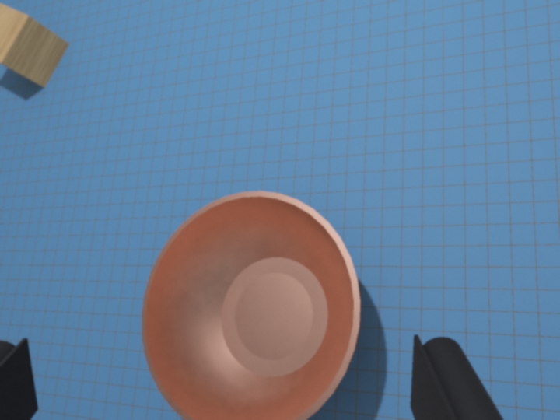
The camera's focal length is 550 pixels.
**Question:** Judging by depth only, is the cube at x=29, y=46 nearer to the viewer than the bowl at x=250, y=311? Reply YES or NO.
**Answer:** NO

**Question:** Can you tell me which is farther away, pixel x=143, y=93 or pixel x=452, y=155?
**Answer:** Pixel x=143, y=93

**Question:** Need to know how much deeper pixel x=50, y=201 is than pixel x=312, y=191. Answer in metres.
**Answer:** 0.089 metres

**Question:** Pixel x=92, y=286 and pixel x=212, y=275: which is further from the camera?
**Answer:** Pixel x=92, y=286

**Question:** Does pixel x=0, y=59 sit beyond the 0.2 metres mark from the camera? Reply YES or NO.
**Answer:** YES

